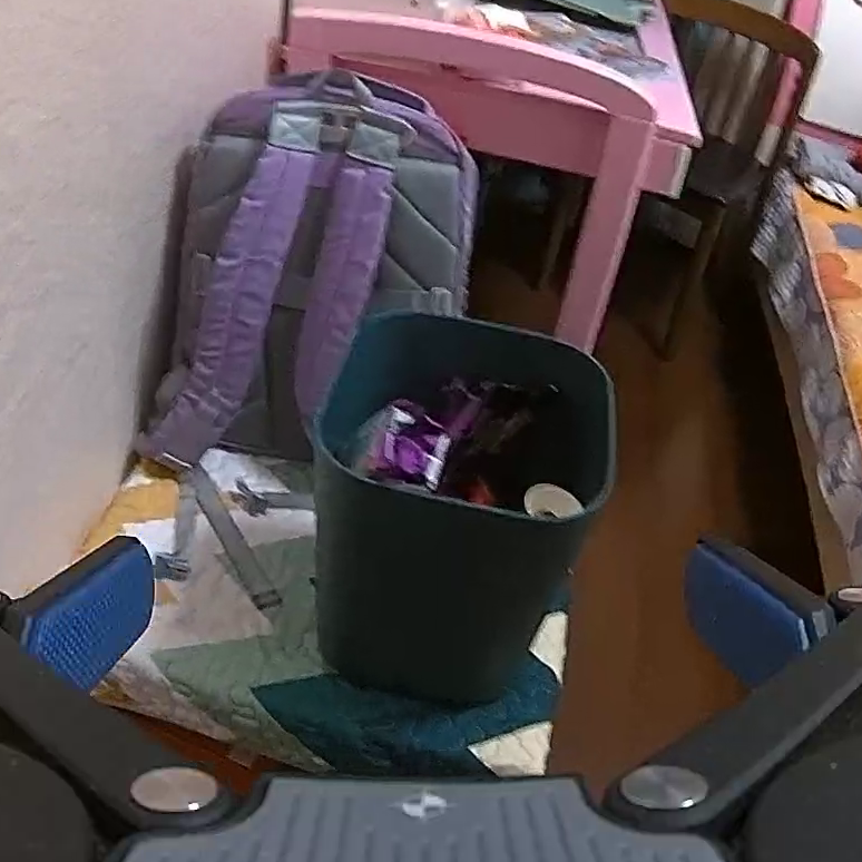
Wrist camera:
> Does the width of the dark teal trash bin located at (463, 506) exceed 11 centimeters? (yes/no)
Yes
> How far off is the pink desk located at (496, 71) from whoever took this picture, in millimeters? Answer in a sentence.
From the viewpoint of this photo, the pink desk located at (496, 71) is 997 millimeters away.
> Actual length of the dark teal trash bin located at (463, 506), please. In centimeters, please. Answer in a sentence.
Physically, the dark teal trash bin located at (463, 506) is about 34.4 centimeters in length.
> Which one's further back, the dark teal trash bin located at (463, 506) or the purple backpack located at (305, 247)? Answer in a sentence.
Between the dark teal trash bin located at (463, 506) and the purple backpack located at (305, 247), the object deeper in the scene is the purple backpack.
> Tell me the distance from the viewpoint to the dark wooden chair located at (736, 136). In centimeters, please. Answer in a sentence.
From where the picture was taken, the dark wooden chair located at (736, 136) is about 193.3 centimeters away.
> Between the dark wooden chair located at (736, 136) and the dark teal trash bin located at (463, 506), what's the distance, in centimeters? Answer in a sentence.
The distance of the dark wooden chair located at (736, 136) from the dark teal trash bin located at (463, 506) is about 170.2 centimeters.
